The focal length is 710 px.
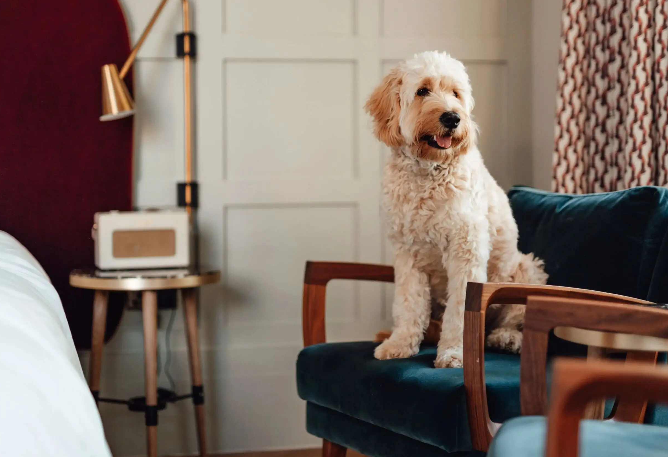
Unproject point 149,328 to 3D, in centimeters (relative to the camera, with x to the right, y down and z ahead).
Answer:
(-63, 34, 240)

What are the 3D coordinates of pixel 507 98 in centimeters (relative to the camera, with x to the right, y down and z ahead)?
(77, -58, 314)

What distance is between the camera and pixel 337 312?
119 inches

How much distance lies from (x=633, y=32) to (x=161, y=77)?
1.76m

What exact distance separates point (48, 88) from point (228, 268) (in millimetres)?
998

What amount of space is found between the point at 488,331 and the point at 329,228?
3.67ft

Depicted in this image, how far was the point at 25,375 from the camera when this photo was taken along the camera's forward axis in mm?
1196

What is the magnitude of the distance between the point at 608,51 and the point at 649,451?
1894 millimetres

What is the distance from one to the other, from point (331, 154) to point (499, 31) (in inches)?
36.7

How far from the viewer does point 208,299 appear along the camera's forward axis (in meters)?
2.90

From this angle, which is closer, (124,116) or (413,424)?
(413,424)

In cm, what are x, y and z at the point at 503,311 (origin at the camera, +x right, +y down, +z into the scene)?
(47, 23, 196)

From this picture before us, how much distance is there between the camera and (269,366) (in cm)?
294

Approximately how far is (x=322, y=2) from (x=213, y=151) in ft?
2.57

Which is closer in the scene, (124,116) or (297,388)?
(297,388)

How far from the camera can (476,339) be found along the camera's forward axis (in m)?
1.46

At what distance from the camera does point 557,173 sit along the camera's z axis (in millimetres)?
2700

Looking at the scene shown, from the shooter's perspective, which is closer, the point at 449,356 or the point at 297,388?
the point at 449,356

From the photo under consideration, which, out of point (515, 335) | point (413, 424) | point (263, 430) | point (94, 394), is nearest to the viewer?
point (413, 424)

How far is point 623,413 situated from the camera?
1.42 meters

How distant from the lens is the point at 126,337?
9.28 feet

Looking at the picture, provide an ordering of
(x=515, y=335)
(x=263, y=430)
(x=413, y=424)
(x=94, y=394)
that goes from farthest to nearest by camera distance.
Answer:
(x=263, y=430) → (x=94, y=394) → (x=515, y=335) → (x=413, y=424)

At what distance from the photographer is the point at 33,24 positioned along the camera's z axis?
267cm
